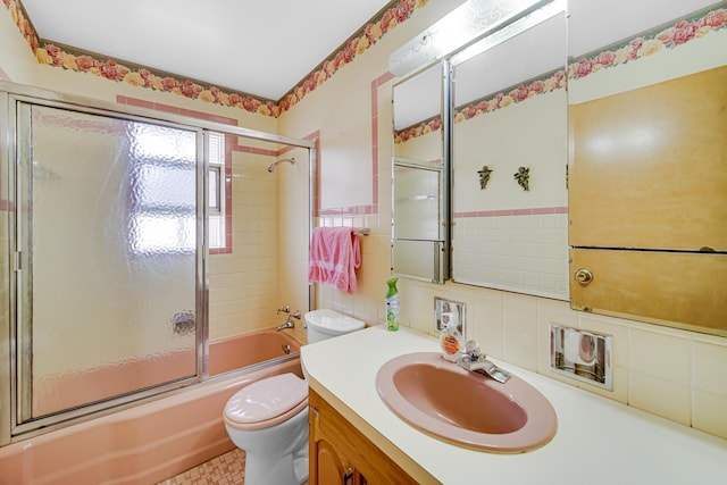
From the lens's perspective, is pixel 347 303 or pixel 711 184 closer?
pixel 711 184

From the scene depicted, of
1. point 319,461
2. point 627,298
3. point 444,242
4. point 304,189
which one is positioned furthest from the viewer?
point 304,189

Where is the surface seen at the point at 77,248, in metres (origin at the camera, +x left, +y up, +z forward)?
(1.38, -0.03, 1.38)

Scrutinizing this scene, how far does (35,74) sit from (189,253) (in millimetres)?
1452

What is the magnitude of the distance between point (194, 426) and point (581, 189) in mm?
2011

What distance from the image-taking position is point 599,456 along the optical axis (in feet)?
1.87

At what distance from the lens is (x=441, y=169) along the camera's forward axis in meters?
1.17

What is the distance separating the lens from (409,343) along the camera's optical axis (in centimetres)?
116

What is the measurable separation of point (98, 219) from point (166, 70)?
1.32 metres

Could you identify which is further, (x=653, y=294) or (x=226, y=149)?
(x=226, y=149)

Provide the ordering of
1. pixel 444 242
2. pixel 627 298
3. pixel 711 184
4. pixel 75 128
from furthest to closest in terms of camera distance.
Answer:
1. pixel 75 128
2. pixel 444 242
3. pixel 627 298
4. pixel 711 184

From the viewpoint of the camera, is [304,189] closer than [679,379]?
No

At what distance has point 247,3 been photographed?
4.76ft

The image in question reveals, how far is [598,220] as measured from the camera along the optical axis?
0.75 metres

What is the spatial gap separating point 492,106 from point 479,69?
159 mm

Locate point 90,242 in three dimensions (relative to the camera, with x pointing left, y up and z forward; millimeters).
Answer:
(1344, 0, 1403)

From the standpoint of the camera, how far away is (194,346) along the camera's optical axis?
166 cm

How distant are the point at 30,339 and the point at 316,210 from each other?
1567 mm

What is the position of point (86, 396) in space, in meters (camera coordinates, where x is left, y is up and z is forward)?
(1.35, -0.75, 1.39)

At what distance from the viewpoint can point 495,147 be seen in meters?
1.02

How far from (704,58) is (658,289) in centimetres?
51

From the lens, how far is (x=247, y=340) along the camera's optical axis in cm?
238

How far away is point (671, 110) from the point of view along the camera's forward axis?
25.3 inches
